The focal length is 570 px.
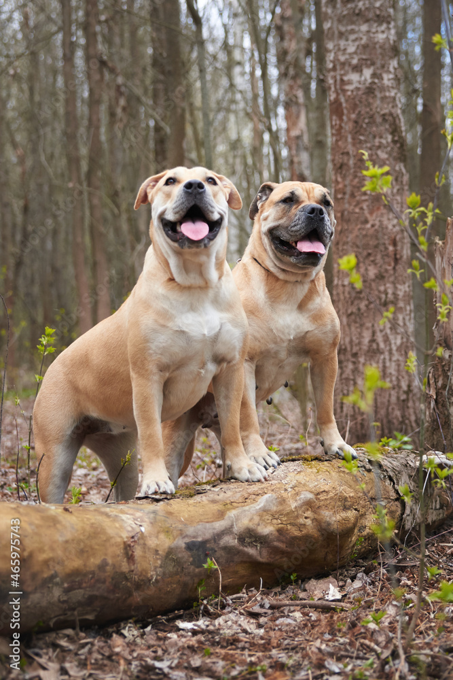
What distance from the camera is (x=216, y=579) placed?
106 inches

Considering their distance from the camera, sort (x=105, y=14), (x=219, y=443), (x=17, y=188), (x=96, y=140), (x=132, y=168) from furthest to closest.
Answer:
(x=17, y=188) > (x=132, y=168) > (x=105, y=14) > (x=96, y=140) > (x=219, y=443)

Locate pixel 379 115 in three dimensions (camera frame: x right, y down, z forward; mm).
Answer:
(1409, -2054, 5250)

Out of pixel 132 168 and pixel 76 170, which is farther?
pixel 132 168

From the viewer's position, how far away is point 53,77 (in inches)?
663

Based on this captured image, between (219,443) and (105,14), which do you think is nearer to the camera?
(219,443)

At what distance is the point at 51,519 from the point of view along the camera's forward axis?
7.53 ft

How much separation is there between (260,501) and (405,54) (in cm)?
1317

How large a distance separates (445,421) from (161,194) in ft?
7.96

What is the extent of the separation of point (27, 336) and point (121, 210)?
1063 cm

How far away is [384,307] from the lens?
517 cm

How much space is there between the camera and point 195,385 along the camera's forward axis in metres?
3.39

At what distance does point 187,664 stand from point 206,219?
2.30 meters

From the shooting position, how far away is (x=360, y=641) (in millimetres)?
2299

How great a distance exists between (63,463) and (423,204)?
920 cm

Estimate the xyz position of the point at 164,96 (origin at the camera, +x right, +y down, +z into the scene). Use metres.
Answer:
(-1.11, -4.31, 10.15)

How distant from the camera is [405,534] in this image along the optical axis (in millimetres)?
3506

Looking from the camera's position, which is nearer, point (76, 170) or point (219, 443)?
point (219, 443)

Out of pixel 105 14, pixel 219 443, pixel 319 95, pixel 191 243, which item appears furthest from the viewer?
pixel 105 14

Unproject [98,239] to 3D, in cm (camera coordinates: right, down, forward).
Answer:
(-233, -183, 1040)

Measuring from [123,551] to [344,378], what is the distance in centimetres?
338

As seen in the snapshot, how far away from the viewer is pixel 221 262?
3.43m

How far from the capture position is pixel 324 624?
249 centimetres
